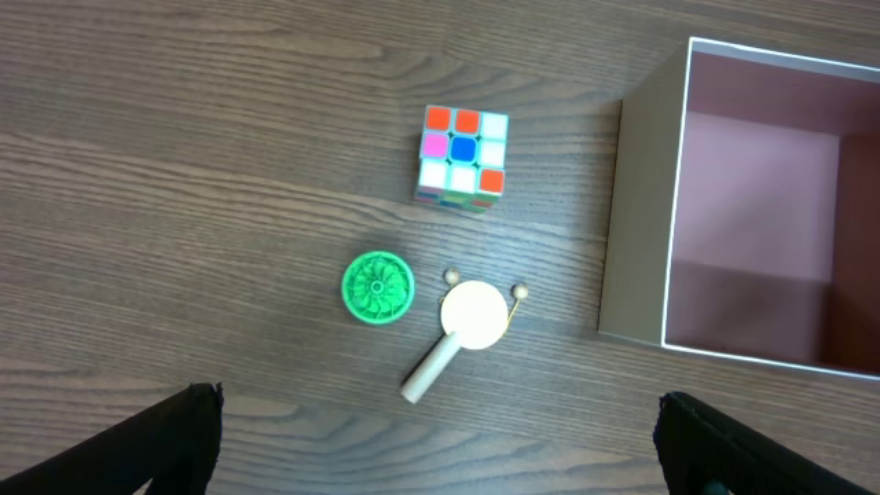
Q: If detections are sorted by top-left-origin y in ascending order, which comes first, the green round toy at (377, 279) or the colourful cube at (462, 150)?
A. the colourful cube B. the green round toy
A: A
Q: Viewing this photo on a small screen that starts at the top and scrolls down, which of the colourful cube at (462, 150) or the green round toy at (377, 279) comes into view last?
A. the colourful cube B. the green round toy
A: B
